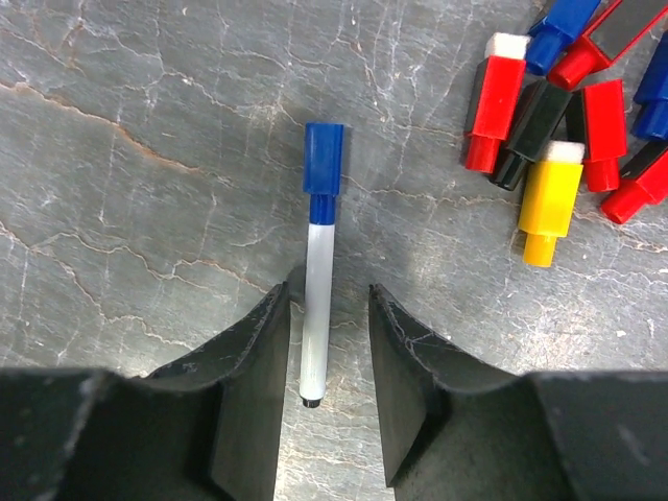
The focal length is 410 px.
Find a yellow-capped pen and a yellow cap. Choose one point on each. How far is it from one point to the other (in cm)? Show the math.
Yellow-capped pen: pixel (553, 183), depth ≈ 12.9 cm
Yellow cap: pixel (539, 249), depth ≈ 13.6 cm
Gap across the image ≈ 2.1 cm
Depth gap = 13.6 − 12.9 = 0.7 cm
Straight-line distance = √(gap across the image² + depth gap²) = √(2.1² + 0.7²) = 2.2 cm
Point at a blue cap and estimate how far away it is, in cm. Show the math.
Pixel: (324, 141)
Edge pixels: (319, 223), (325, 123)
Apparent span = √((325 − 319)² + (223 − 123)²) = 100 px
Real span ≈ 3.2 cm
Depth = focal length × real span / apparent span = 410 × 3.2 / 100 = 13.1 cm
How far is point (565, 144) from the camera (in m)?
0.127
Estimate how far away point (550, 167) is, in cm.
12.9
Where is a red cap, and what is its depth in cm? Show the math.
Pixel: (483, 150)
Edge pixels: (479, 172), (486, 137)
Apparent span = √((486 − 479)² + (172 − 137)²) = 36 px
Real span ≈ 1.1 cm
Depth = focal length × real span / apparent span = 410 × 1.1 / 36 = 12.5 cm
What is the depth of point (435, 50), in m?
0.134
